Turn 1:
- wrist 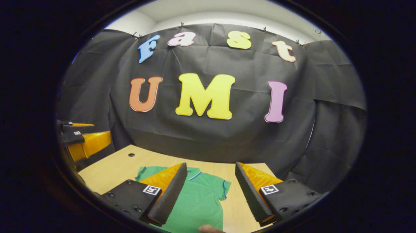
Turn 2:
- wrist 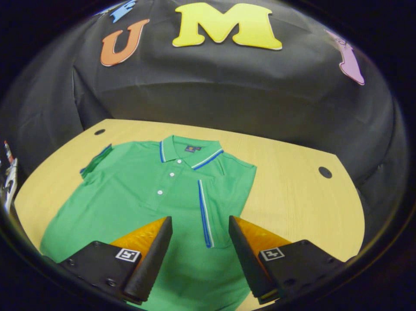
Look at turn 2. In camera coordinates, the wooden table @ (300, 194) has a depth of 25 centimetres.
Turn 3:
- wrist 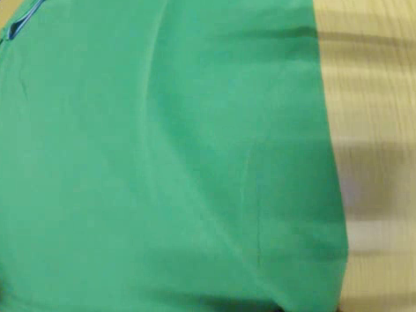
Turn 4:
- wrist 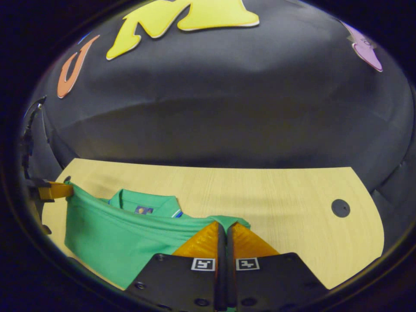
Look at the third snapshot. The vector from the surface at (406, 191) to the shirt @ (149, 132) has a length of 14 centimetres.
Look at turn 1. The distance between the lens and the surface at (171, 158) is 67 centimetres.
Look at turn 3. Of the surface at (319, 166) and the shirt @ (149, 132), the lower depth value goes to the surface at (319, 166).
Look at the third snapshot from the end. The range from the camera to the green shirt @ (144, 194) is 24 centimetres.
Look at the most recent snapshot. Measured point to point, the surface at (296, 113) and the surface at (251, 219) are 24 centimetres apart.
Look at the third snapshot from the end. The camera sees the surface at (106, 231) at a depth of 15 centimetres.
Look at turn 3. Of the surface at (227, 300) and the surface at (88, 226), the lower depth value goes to the surface at (227, 300).
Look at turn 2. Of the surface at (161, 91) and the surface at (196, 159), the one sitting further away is the surface at (161, 91).
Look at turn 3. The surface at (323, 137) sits 12 centimetres from the camera.
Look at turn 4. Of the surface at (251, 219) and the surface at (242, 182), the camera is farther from the surface at (242, 182).
